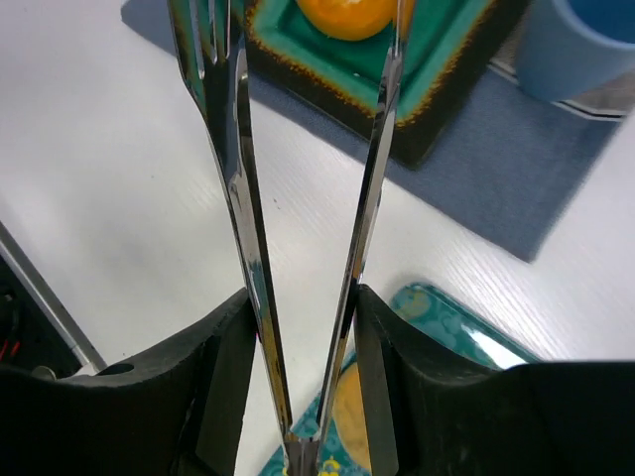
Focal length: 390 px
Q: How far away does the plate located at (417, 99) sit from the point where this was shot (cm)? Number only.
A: 30.3
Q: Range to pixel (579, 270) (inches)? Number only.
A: 12.2
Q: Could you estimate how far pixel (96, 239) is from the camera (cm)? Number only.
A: 37.9
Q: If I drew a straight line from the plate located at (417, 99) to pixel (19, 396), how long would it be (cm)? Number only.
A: 31.3
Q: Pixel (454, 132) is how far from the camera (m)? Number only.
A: 0.306
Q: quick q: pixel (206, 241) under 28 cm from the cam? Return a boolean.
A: False
